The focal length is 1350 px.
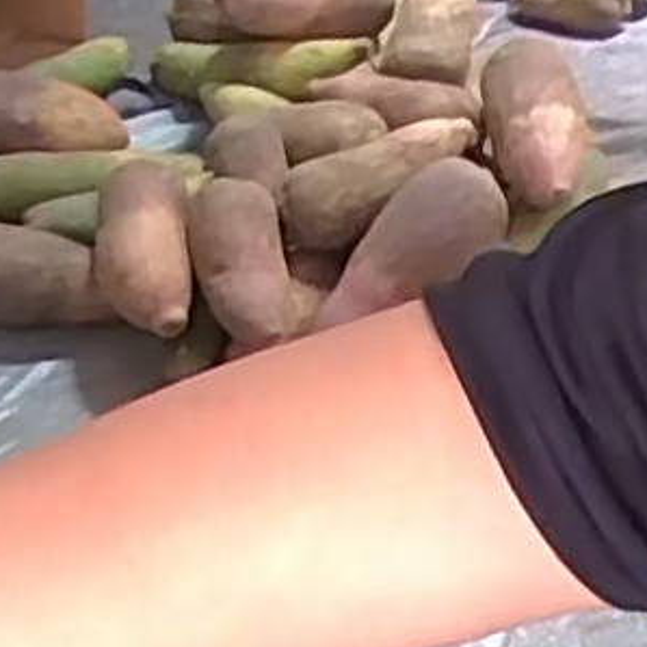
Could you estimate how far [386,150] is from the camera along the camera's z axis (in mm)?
1024

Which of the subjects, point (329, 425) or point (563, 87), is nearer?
point (329, 425)

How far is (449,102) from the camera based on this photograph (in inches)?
43.03

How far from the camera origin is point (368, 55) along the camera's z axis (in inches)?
48.83

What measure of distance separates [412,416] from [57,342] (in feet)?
2.50

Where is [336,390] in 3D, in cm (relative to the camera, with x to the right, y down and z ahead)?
(0.3, 1.5, 29.3)

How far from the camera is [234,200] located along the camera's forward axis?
96.9 centimetres

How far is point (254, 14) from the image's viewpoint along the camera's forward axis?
1.24 m

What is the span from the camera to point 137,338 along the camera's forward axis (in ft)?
3.38

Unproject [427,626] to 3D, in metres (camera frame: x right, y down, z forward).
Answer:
(0.024, 0.069, 0.306)

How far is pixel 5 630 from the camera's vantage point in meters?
0.26

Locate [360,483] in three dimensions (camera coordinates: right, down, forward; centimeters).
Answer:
(0.8, 3.4, 28.3)

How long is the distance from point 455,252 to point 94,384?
0.28m

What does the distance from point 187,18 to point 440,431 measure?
1.07 meters

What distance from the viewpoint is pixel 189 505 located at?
27.6 centimetres

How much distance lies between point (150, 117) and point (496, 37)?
15.92 inches

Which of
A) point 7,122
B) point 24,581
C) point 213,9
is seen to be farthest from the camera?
point 213,9

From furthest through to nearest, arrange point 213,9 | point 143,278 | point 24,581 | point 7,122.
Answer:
1. point 213,9
2. point 7,122
3. point 143,278
4. point 24,581

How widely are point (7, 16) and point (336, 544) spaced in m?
1.10

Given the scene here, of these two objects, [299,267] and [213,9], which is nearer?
[299,267]

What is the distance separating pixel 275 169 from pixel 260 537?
2.473 ft

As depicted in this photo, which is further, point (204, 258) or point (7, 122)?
point (7, 122)

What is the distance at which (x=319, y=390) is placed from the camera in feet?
0.96
